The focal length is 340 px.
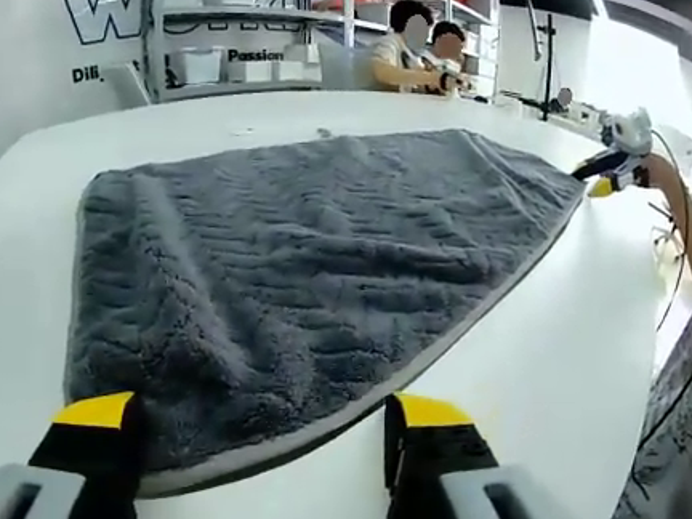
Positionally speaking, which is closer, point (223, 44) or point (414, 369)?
point (414, 369)

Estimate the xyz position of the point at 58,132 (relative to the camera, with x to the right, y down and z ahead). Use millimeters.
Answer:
(-699, -320, 570)

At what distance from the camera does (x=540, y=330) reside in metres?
0.178

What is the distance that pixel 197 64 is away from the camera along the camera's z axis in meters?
1.863

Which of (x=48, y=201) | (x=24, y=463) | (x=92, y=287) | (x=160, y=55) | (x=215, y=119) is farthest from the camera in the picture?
(x=160, y=55)

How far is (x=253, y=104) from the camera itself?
785mm

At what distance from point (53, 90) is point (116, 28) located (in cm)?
66.8

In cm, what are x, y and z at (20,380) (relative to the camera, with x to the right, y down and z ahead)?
(-14.9, 6.3, 9.6)

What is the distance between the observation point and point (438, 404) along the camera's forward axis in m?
0.105

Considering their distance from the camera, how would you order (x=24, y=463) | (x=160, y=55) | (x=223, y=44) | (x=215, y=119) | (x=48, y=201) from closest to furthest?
1. (x=24, y=463)
2. (x=48, y=201)
3. (x=215, y=119)
4. (x=160, y=55)
5. (x=223, y=44)

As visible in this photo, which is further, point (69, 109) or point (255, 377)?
point (69, 109)

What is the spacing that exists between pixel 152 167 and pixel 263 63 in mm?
2293

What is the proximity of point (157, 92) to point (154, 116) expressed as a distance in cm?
154.6

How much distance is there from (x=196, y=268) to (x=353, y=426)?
4.57 inches

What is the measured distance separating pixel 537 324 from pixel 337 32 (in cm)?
358.3

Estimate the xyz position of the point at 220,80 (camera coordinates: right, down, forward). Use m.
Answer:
(-0.862, -1.301, 2.082)

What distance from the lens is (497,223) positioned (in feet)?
0.898

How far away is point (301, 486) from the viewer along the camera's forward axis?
0.098 m

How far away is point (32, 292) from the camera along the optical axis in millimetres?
145

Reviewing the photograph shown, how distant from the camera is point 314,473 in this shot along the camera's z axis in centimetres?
10.4

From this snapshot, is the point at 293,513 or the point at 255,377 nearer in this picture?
the point at 293,513

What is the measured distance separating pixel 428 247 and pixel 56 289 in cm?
24.4

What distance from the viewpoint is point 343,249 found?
202 mm
